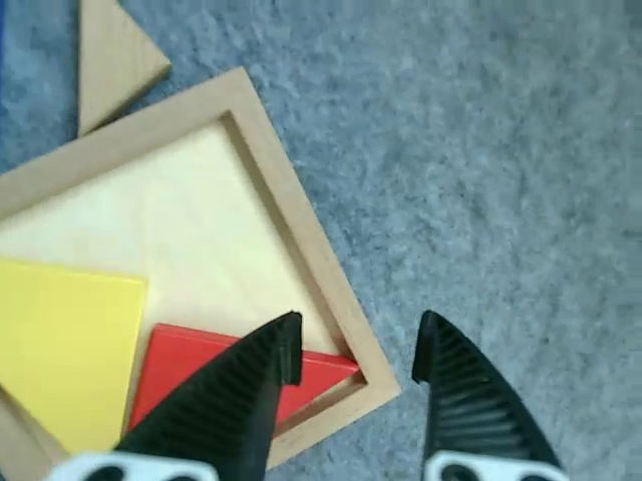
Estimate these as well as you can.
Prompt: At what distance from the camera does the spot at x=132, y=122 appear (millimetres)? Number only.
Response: 132

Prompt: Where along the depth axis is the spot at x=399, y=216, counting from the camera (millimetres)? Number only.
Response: 160

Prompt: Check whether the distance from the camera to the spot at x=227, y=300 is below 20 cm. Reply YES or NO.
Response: YES

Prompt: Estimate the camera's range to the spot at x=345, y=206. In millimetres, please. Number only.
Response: 156

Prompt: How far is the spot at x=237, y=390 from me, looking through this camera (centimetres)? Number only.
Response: 9.2

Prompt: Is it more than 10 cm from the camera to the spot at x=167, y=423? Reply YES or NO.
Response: NO

